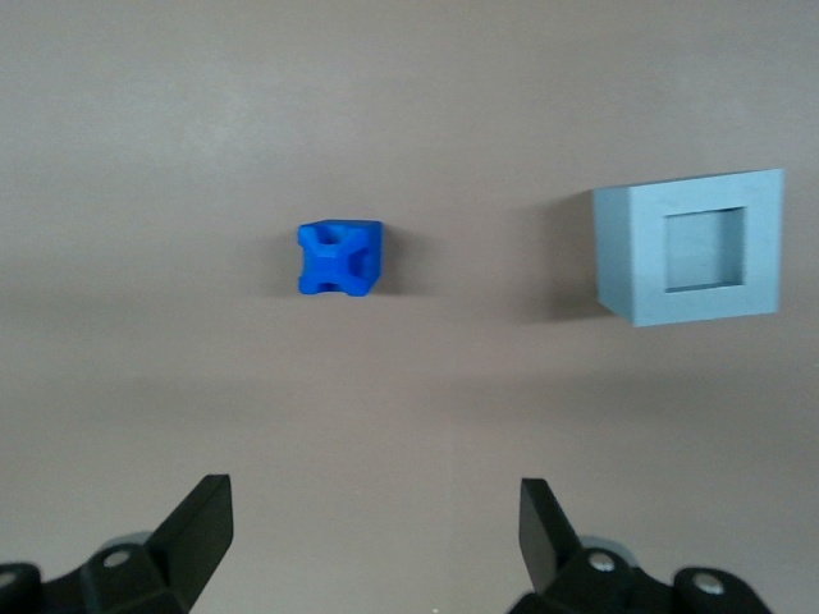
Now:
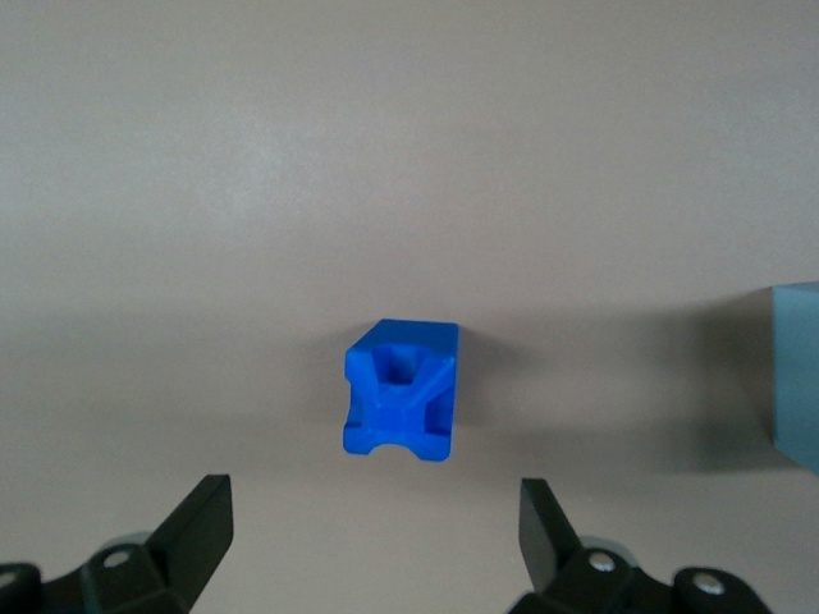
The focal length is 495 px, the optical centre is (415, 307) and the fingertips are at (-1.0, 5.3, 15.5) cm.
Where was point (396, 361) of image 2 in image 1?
[331, 233]
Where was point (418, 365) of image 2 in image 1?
[345, 234]
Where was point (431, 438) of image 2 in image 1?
[354, 279]
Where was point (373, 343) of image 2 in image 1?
[316, 224]
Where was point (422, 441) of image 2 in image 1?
[349, 282]
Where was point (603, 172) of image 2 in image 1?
[477, 109]
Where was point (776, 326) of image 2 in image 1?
[595, 217]
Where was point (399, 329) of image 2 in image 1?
[337, 221]
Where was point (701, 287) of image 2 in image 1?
[544, 190]
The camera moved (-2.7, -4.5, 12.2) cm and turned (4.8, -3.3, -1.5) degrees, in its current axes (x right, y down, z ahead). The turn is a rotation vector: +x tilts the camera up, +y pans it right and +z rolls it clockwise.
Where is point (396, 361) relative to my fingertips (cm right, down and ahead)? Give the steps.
Match in image 1: (331, 233)
Lens distortion: small
Corrected for the turn = (331, 233) rotated by (-4.8, 3.3, 1.5) degrees = (362, 274)
Shift in y = 274 - 361 = -87 px
Pixels from centre = 274 - 307 = -33 px
Depth = (focal length * move down - pixels from centre * move ahead) / shift = (495 * (-4.5) - (-33) * 12.2) / (-87) = (-2227.5 - (-402.6)) / (-87) = -1824.9 / (-87) = 21.0 cm
Right of the camera = (x - centre x) * depth / focal length = (396 - 415) * 21.0 / 495 = -0.8 cm
Down from the camera = (y - centre y) * depth / focal length = (361 - 307) * 21.0 / 495 = 2.3 cm
From the fingertips = (right, down, depth) - fingertips = (-0.8, 2.3, 21.0) - (-1.0, 5.3, 15.5) = (0.2, -3.0, 5.5) cm
If I closed now, would that point be between the fingertips? no
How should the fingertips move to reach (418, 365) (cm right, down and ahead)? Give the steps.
Match in image 1: (345, 234)
Lens distortion: small
Corrected for the turn = (345, 234) rotated by (-4.8, 3.3, 1.5) degrees = (376, 275)
Shift in y = 275 - 365 = -90 px
Pixels from centre = 275 - 307 = -32 px
Depth = (focal length * move down - pixels from centre * move ahead) / shift = (495 * (-4.5) - (-32) * 12.2) / (-90) = (-2227.5 - (-390.4)) / (-90) = -1837.1 / (-90) = 20.4 cm
Right of the camera = (x - centre x) * depth / focal length = (418 - 415) * 20.4 / 495 = 0.1 cm
Down from the camera = (y - centre y) * depth / focal length = (365 - 307) * 20.4 / 495 = 2.4 cm
From the fingertips = (right, down, depth) - fingertips = (0.1, 2.4, 20.4) - (-1.0, 5.3, 15.5) = (1.1, -2.9, 4.9) cm
If I closed now, would that point be between the fingertips? no
